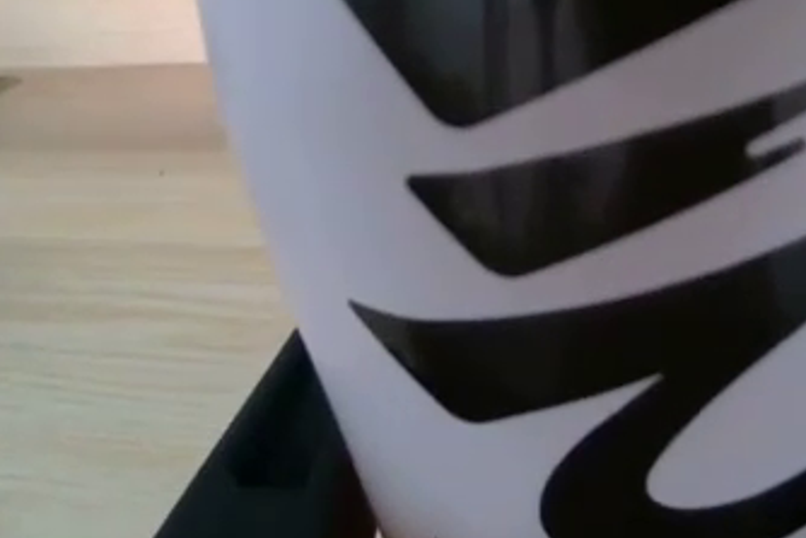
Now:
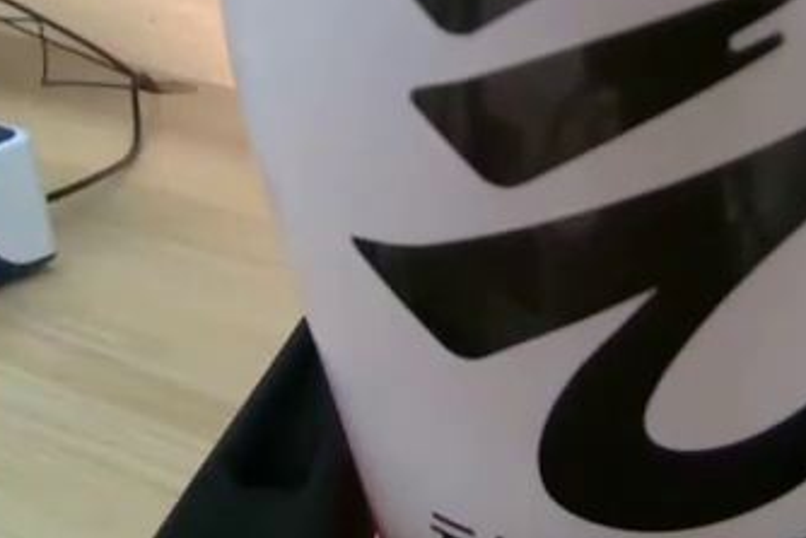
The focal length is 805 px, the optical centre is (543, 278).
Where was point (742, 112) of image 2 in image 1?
moved
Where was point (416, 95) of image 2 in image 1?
moved
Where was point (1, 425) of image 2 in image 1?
out of view
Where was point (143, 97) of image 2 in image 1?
out of view
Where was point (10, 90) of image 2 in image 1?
out of view
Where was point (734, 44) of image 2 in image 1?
moved
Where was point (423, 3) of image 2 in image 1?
moved
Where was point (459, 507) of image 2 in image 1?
moved
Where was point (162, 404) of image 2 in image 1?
out of view
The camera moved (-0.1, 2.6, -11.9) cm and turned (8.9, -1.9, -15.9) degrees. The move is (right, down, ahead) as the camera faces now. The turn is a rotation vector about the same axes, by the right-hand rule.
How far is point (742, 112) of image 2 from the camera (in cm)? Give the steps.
Same point in image 1: it moved, so can't triangulate
Estimated depth ≈ 5.1 cm
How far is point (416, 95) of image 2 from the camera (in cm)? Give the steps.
Same point in image 1: it moved, so can't triangulate
Estimated depth ≈ 5.3 cm
